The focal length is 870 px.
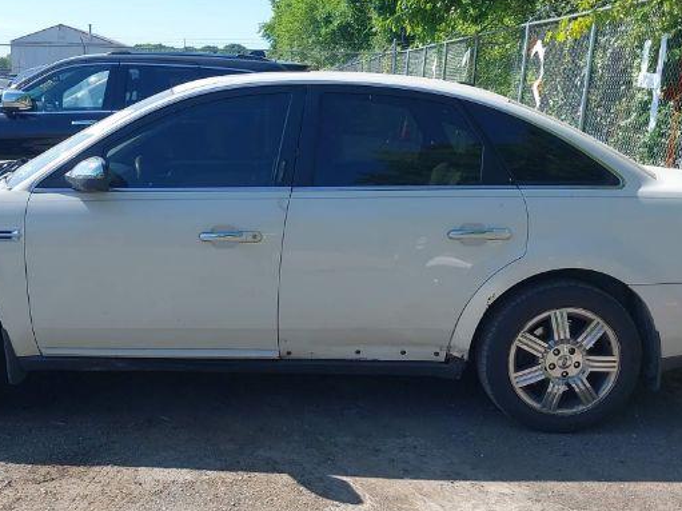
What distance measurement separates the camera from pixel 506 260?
4404 mm

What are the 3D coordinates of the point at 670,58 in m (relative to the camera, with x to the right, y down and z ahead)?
(3.12, -1.88, 8.65)

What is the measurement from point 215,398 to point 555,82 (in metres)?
8.51

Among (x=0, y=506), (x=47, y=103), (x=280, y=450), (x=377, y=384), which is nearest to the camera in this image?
(x=0, y=506)

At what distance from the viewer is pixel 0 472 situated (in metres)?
3.85

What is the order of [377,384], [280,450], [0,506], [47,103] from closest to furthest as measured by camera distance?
[0,506]
[280,450]
[377,384]
[47,103]

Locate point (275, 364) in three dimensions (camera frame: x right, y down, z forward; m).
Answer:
(-0.34, 0.57, 4.48)

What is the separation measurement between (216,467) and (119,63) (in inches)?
242

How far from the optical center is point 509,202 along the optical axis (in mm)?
4450

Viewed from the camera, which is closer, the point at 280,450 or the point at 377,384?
the point at 280,450

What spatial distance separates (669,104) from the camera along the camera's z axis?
875cm

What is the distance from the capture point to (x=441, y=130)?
4.56 m

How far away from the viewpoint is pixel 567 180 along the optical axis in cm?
455

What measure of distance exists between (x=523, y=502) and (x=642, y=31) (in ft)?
19.8

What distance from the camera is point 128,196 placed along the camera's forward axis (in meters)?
4.30

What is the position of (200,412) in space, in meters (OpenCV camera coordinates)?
(-0.76, 0.85, 4.63)

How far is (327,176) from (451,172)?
0.64 m

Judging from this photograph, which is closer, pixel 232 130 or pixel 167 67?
pixel 232 130

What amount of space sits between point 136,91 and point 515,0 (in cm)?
664

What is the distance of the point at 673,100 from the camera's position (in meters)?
8.67

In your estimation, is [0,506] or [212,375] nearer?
[0,506]

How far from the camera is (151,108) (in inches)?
176

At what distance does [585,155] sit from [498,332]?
3.33ft
